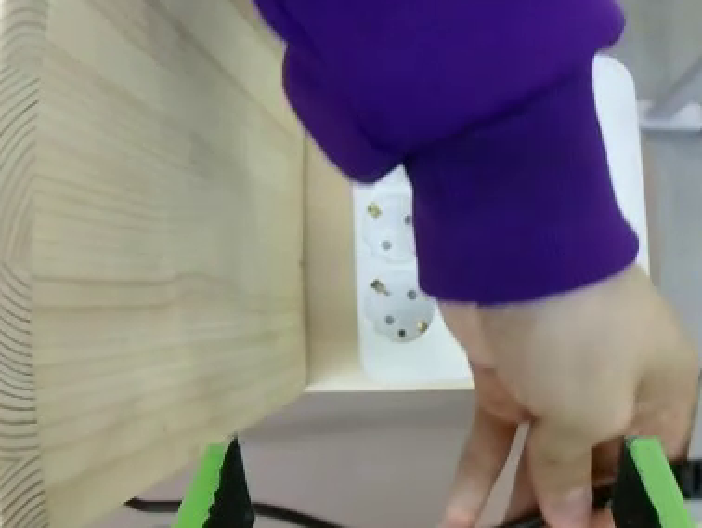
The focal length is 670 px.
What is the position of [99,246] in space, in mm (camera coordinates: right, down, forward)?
(-66, -5, 168)

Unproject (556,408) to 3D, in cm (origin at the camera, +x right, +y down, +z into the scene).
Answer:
(6.7, 4.8, 21.1)

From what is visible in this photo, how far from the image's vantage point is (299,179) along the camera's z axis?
15.54 inches

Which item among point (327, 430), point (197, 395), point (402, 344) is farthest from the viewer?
point (327, 430)

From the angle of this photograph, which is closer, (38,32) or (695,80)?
(38,32)

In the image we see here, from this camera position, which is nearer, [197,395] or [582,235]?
[582,235]

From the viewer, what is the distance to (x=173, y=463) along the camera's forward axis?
0.21m

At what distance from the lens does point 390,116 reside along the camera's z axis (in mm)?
183

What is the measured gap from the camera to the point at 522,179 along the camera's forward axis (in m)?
0.19

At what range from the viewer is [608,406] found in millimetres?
209

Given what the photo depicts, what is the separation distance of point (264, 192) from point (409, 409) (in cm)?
19.2

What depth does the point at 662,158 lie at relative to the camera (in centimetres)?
129.7

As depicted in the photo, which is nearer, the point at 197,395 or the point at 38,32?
the point at 38,32

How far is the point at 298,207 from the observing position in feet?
1.29

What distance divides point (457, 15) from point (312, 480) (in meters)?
0.35

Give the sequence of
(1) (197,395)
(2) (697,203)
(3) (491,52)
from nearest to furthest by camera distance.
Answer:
(3) (491,52) < (1) (197,395) < (2) (697,203)

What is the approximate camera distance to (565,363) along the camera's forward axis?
20.4cm

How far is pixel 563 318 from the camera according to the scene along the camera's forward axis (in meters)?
0.20

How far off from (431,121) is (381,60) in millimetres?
22

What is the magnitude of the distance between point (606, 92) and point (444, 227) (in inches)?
9.46

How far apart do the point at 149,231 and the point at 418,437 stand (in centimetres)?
29.1

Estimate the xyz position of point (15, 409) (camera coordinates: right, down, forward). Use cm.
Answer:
(-7.1, 3.0, 12.8)

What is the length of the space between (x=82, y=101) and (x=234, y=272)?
0.433 ft
